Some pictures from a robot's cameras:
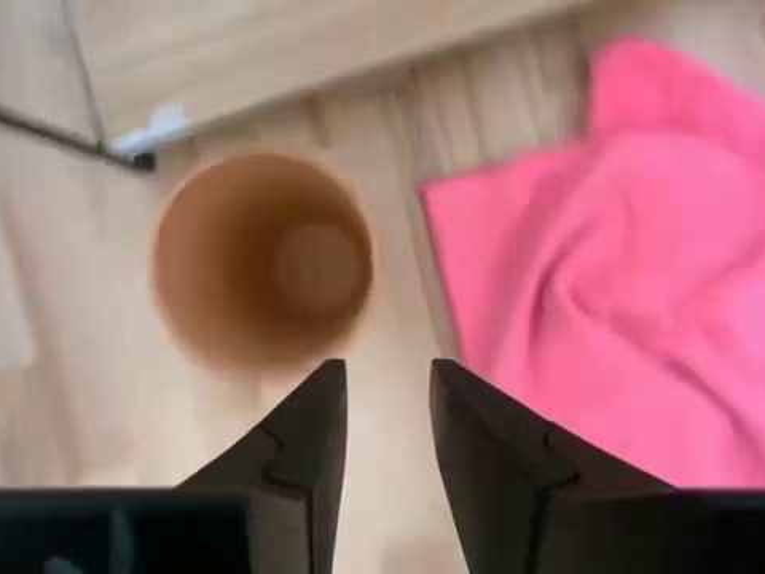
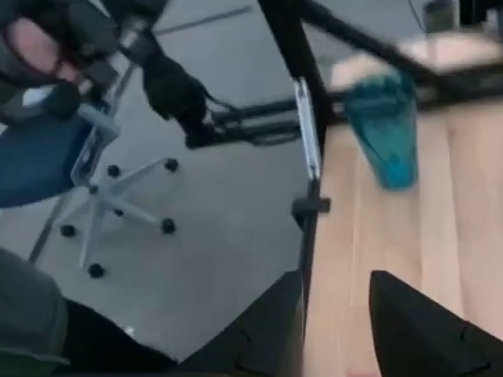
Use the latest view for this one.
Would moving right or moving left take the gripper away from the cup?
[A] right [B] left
B
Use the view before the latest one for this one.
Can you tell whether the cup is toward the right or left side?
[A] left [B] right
A
